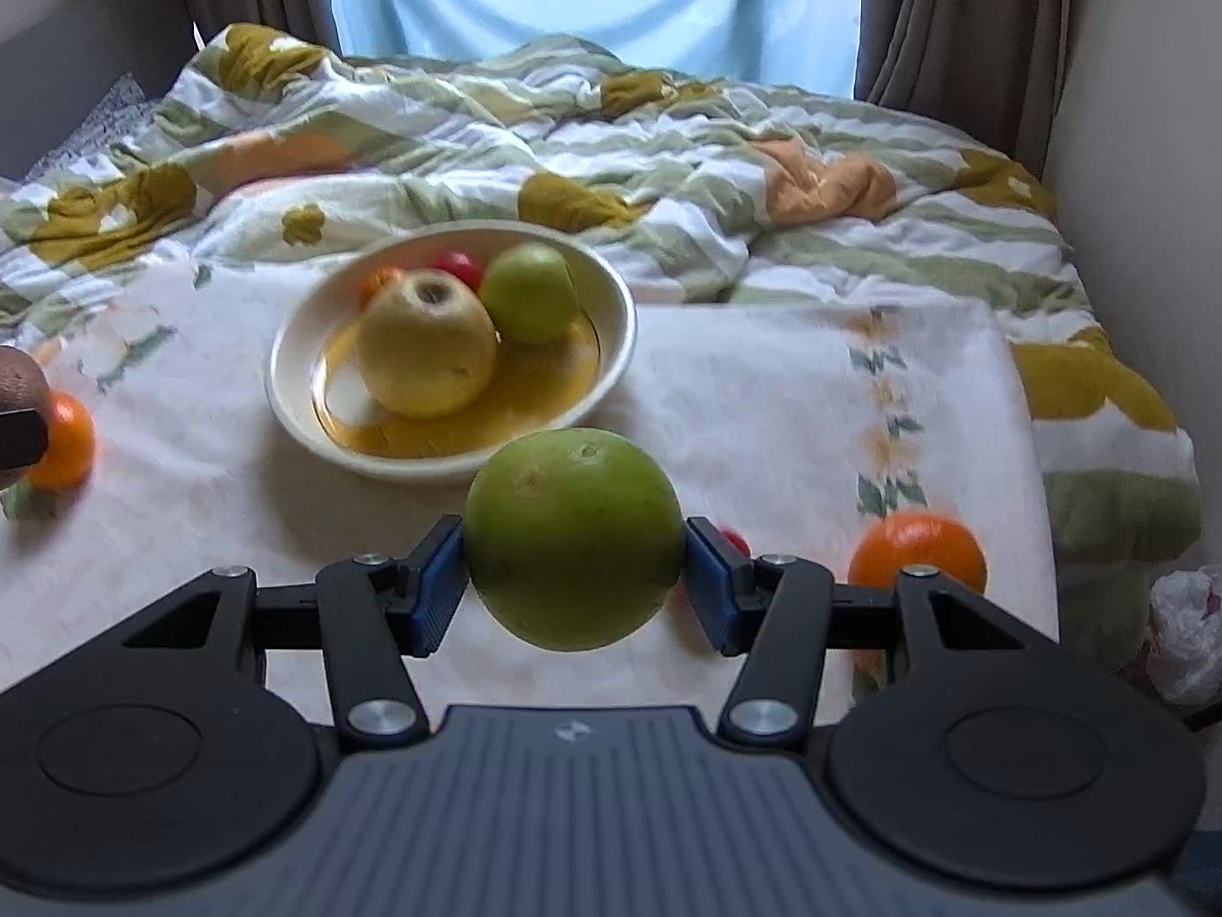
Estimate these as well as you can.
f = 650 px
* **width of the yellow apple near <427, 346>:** 6.8 centimetres.
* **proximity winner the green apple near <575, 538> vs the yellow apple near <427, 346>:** The green apple.
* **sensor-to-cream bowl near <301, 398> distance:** 31.7 centimetres.
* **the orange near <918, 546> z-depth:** 21.3 centimetres.
